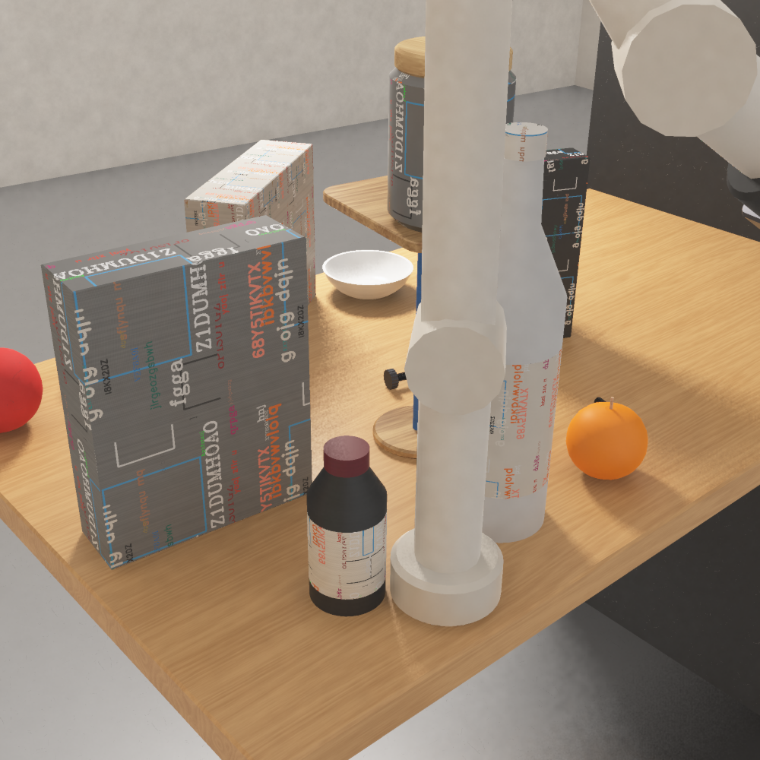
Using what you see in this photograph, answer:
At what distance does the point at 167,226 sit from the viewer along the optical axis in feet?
11.074

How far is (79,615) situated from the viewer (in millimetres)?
1759

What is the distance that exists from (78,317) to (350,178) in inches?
127.81

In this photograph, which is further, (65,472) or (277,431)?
(65,472)

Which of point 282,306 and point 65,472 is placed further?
point 65,472

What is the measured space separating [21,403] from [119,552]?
207 millimetres

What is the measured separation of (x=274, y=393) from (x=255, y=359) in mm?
35

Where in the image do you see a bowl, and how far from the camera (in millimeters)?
(368, 273), 1211 millimeters

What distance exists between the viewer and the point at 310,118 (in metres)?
4.341

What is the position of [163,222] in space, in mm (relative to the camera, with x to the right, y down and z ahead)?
(-702, -512, 3412)

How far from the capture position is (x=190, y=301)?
2.293 ft

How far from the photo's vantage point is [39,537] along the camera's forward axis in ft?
2.577

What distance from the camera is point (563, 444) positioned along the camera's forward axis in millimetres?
906

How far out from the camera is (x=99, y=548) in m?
0.762

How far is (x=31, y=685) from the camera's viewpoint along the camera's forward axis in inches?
63.73

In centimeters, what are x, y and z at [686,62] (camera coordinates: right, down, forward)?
(13.6, -14.1, 46.7)

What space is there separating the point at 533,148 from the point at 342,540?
0.913ft

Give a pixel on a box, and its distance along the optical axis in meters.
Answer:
[183, 382], 0.722 meters

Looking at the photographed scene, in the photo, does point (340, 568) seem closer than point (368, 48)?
Yes
